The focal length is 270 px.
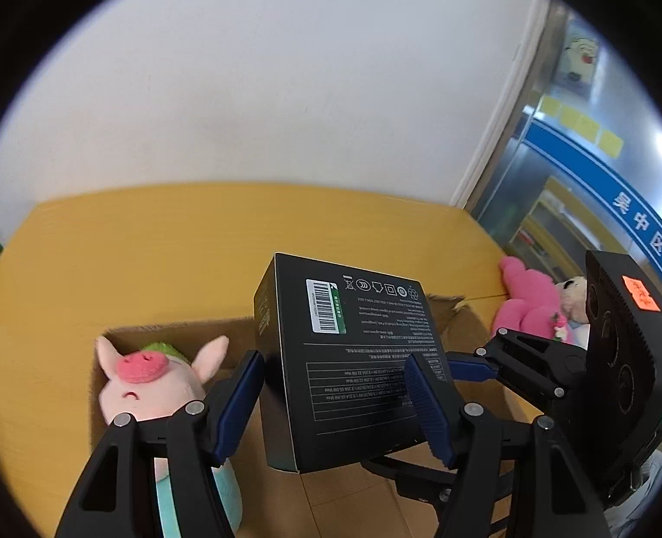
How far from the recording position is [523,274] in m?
0.456

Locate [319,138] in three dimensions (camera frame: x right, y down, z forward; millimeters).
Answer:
(-30, -319, 590)

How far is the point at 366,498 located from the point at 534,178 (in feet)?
2.996

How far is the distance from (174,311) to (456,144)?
2.737ft

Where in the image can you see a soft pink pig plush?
(147, 387)

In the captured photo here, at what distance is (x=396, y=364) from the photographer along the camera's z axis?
4.69 inches

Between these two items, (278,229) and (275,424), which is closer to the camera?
(275,424)

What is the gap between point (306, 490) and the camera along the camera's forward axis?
18.5 centimetres

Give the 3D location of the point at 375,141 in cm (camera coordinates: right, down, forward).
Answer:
(11.5, -33.7, 63.2)

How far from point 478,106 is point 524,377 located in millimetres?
817

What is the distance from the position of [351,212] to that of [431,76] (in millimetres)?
435

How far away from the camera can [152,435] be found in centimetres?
5.8

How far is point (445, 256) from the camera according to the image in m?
0.572

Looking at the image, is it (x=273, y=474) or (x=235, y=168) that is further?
(x=235, y=168)

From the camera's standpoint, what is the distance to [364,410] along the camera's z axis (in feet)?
0.326

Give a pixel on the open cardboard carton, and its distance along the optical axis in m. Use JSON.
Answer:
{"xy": [471, 327], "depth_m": 0.306}

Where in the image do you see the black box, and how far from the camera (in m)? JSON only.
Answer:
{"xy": [350, 357], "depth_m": 0.111}

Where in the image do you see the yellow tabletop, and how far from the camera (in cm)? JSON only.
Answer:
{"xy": [160, 253], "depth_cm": 36.1}

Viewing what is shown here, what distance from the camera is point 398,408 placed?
106 mm

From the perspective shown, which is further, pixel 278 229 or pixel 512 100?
pixel 512 100

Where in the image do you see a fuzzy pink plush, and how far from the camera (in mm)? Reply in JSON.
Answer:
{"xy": [531, 305], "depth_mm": 388}

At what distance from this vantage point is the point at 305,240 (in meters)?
0.475
